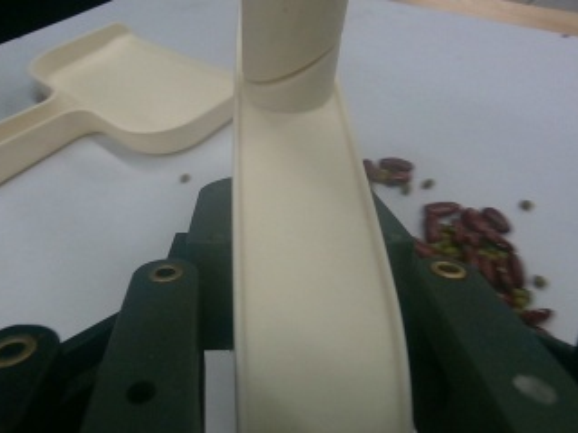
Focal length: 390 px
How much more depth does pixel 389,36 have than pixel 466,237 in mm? 143 millimeters
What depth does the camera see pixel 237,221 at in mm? 79 millimeters
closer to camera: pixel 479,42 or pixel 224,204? pixel 224,204
